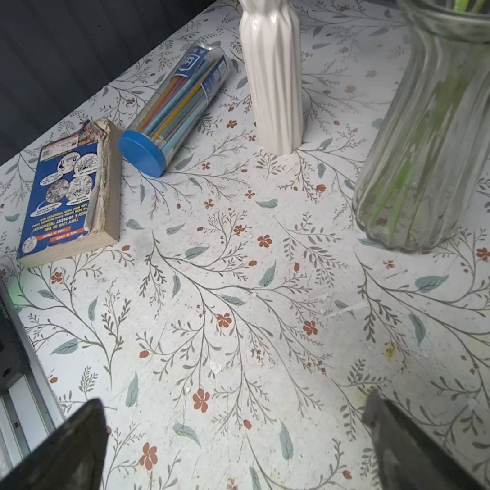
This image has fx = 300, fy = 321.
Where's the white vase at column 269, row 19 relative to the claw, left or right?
Confirmed: right.

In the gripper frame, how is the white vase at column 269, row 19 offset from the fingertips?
You'd move 2.2 centimeters to the right, 13.5 centimeters up and 26.6 centimeters forward.

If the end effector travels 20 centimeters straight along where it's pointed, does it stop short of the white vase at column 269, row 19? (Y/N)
Y

